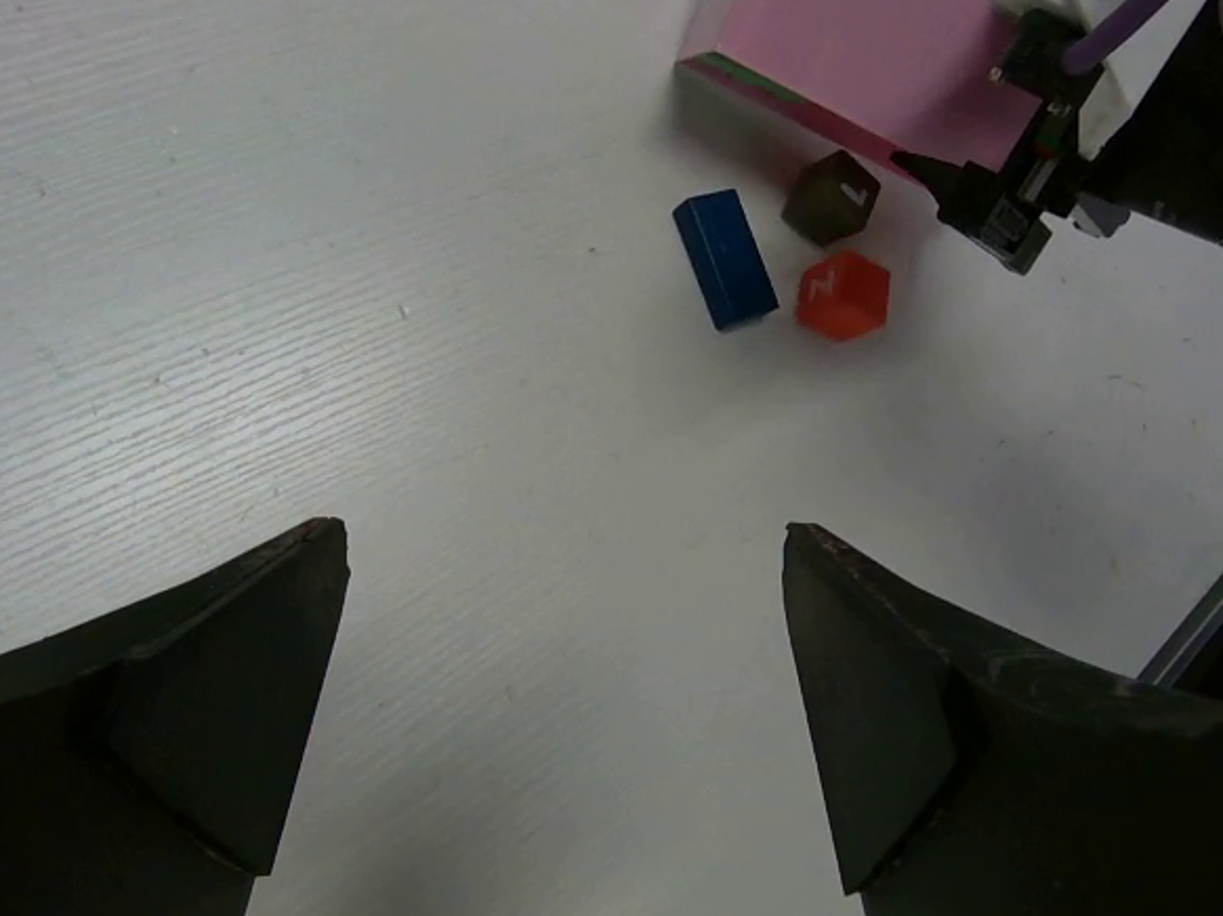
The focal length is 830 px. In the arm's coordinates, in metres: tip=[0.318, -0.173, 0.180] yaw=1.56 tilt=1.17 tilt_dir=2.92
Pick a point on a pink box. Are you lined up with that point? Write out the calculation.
Pink box: at (864, 38)
Spot straight below the gripper: (376, 592)
Offset right in the picture ≈ 0.164 m
Offset up in the picture ≈ 0.221 m
Picture right, in the arm's axes = (cos(yaw), sin(yaw)) = (cos(1.56), sin(1.56)) = (0.011, 1.000)
Picture up, in the arm's axes = (-sin(yaw), cos(yaw)) = (-1.000, 0.011)
Move = offset right × picture right + offset up × picture up = 0.164 × (0.011, 1.000) + 0.221 × (-1.000, 0.011) = (-0.219, 0.166) m
New position = tip + move = (0.318, -0.173) + (-0.219, 0.166) = (0.099, -0.007) m
Length of the move = √((-0.219)² + 0.166²) = 0.275 m
Lined up (within 0.02 m)? 0.275 ≥ 0.02, so no
